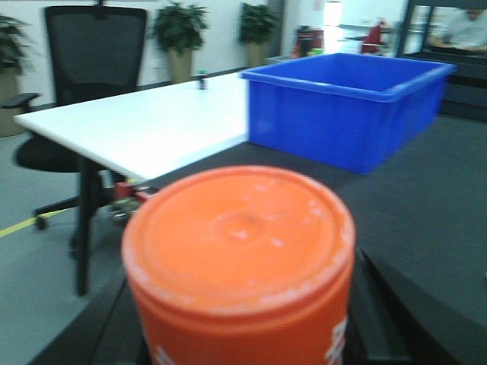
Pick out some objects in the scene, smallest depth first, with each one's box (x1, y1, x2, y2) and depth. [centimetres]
1. blue plastic bin: [240, 53, 455, 174], 71.4 cm
2. black office chair: [2, 2, 147, 229], 155.6 cm

